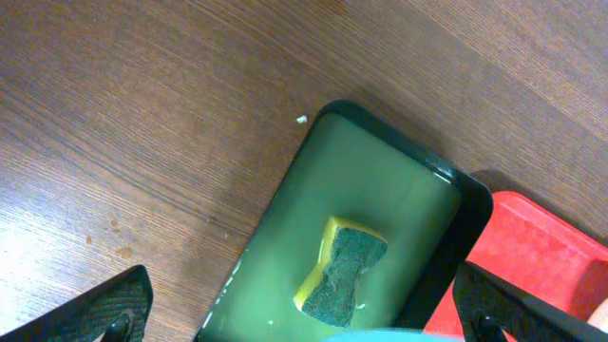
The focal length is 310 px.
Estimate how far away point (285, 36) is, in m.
0.274
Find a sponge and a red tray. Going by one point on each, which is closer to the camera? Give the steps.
Sponge: pixel (353, 245), depth: about 28.0 cm
Red tray: pixel (533, 250), depth: about 34.2 cm
Depths: 28.0 < 34.2
Closer to the camera: sponge
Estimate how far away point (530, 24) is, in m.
0.312
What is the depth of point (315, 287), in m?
0.282
